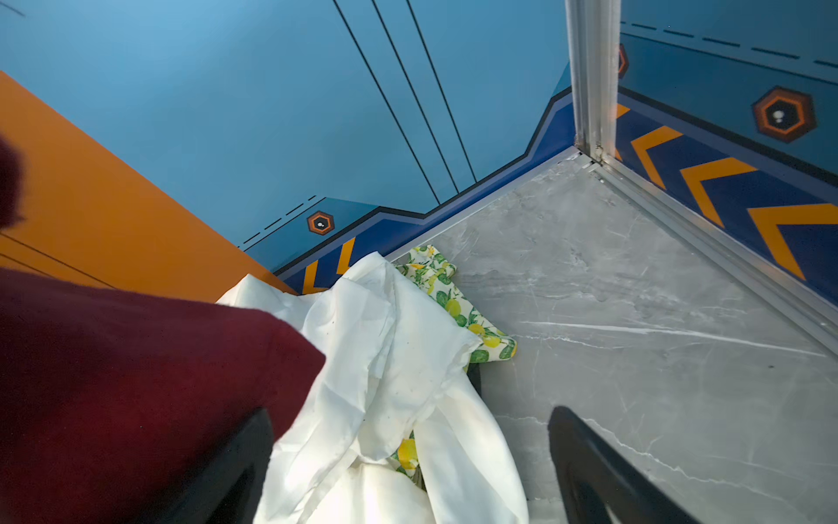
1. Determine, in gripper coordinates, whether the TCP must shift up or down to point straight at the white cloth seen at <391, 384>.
The gripper should go down.
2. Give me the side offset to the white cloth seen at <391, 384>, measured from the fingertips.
Approximately 0.015 meters to the left.
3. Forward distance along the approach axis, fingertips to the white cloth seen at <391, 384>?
0.138 meters in the pointing direction.
